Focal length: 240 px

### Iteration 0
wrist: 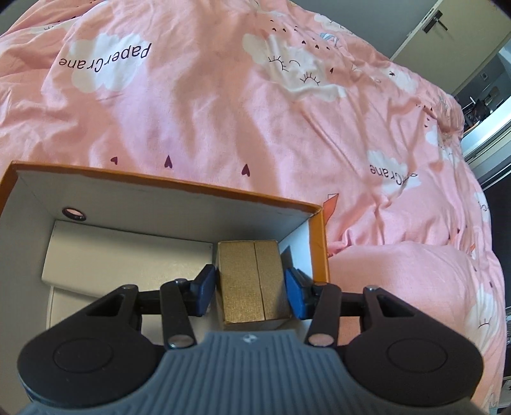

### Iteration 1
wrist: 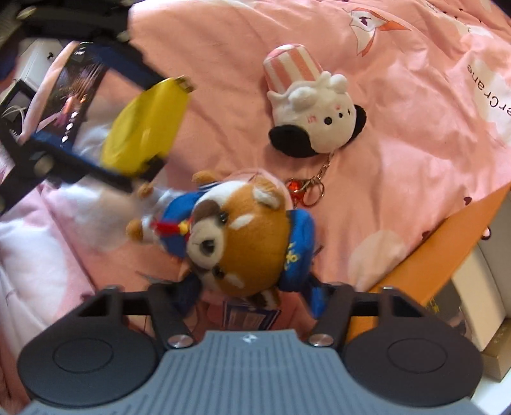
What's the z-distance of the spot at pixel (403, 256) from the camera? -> ~204 mm
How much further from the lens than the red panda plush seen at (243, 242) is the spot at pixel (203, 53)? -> ~87 mm
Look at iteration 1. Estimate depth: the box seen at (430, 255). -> ~159 mm
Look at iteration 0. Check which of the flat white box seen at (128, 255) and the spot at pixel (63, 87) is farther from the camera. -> The spot at pixel (63, 87)
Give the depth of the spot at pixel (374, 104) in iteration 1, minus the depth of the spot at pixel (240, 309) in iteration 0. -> 117 mm
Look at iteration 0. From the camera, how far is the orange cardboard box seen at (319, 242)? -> ~148 mm
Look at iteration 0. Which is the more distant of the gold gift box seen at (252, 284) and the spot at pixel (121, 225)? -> The spot at pixel (121, 225)
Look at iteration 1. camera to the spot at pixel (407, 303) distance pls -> ~69 mm
